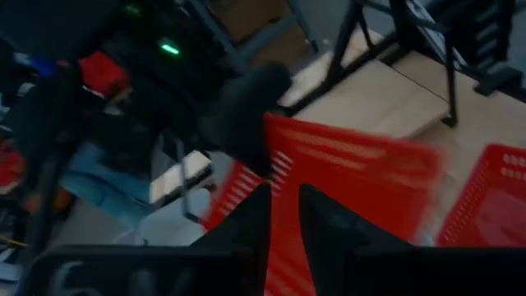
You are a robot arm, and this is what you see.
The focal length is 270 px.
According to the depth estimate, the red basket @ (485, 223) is 33.3 centimetres from the camera.
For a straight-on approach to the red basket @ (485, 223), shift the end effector 26.8 centimetres right and 14.4 centimetres down.
